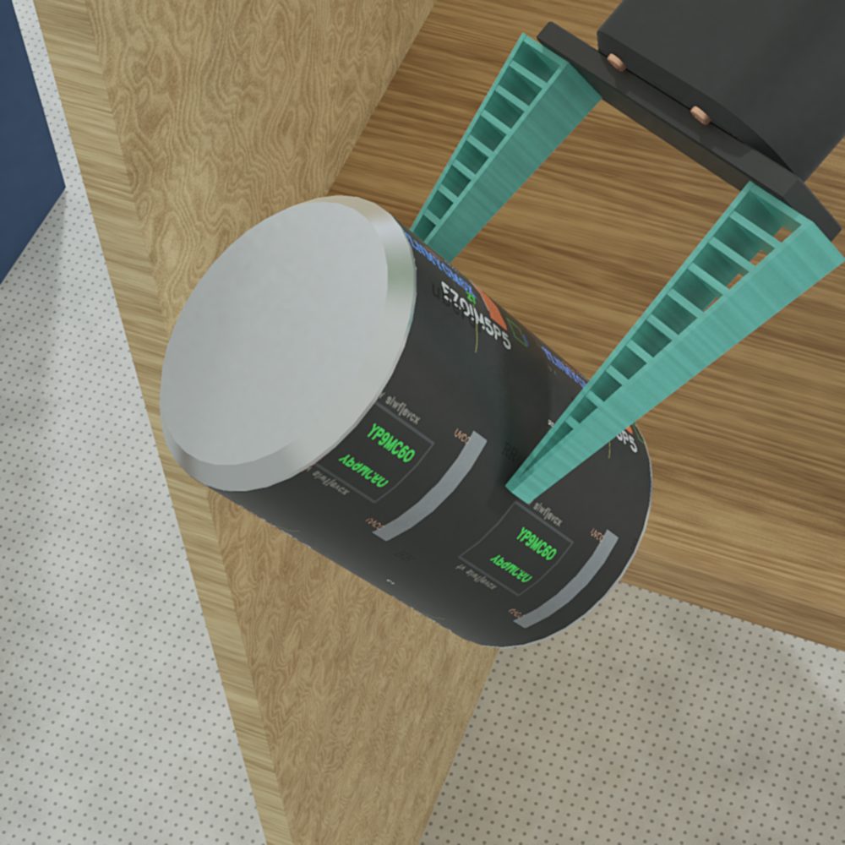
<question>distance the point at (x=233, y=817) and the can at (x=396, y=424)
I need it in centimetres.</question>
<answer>123.5 cm</answer>
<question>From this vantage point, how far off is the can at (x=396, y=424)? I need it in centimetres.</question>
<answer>38.4 cm</answer>
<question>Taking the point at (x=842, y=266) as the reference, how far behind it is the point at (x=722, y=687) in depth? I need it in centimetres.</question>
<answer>81.0 cm</answer>
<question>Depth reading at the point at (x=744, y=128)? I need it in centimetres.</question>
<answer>40.0 cm</answer>
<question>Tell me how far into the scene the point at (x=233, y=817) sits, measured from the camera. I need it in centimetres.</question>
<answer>156.1 cm</answer>
